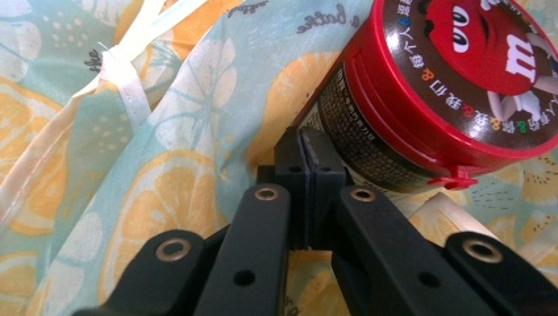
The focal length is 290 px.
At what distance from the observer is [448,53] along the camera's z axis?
7.2cm

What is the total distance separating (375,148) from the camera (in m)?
0.084

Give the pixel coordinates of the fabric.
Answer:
[198, 132]

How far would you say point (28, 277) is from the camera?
0.260ft

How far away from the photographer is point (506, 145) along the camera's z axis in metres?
0.069

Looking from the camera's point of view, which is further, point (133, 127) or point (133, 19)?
point (133, 19)

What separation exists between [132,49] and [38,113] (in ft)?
0.120

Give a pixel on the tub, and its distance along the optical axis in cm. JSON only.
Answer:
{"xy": [421, 112], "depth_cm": 6.7}

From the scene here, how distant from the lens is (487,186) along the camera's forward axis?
5.96 inches

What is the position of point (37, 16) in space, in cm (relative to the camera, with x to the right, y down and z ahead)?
(-8.0, -4.7, 9.4)

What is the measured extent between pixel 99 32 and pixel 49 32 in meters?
0.015

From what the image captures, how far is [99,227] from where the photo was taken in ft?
0.231

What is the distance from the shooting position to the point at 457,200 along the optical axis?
0.150 metres

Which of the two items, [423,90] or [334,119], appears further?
[334,119]

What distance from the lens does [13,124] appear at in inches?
3.44

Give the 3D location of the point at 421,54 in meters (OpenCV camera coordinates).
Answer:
(0.035, -0.026, 0.070)

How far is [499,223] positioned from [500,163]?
100 mm
